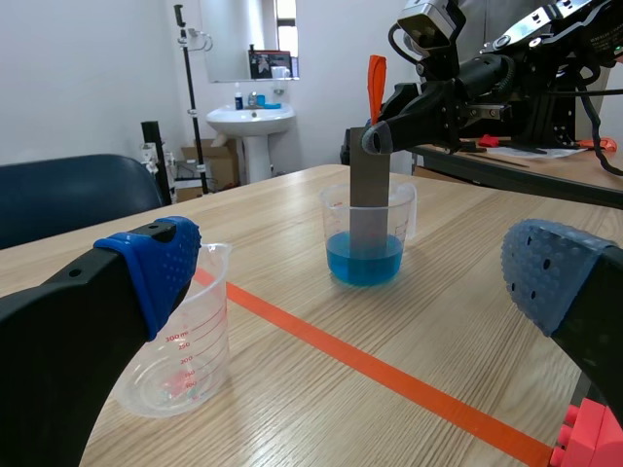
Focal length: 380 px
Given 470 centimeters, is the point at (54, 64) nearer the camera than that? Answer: yes
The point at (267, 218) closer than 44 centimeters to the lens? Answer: no
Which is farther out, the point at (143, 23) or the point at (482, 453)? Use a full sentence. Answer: Looking at the point at (143, 23) and the point at (482, 453), the one further back is the point at (143, 23).
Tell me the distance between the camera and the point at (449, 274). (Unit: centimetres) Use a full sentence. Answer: In camera coordinates, the point at (449, 274) has a depth of 40.5 centimeters.
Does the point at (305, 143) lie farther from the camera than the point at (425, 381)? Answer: yes
